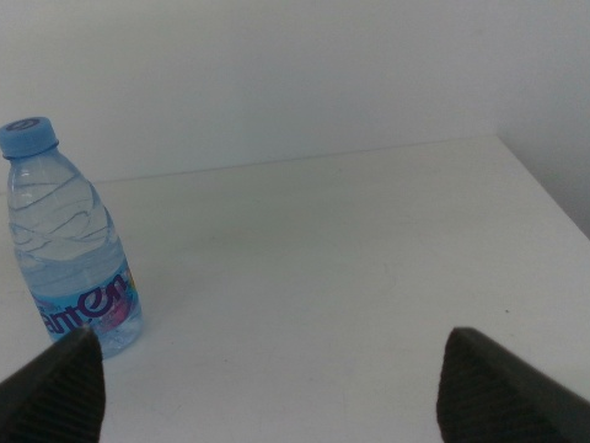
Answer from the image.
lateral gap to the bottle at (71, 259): left 4.4 in
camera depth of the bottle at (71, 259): 13.5 in
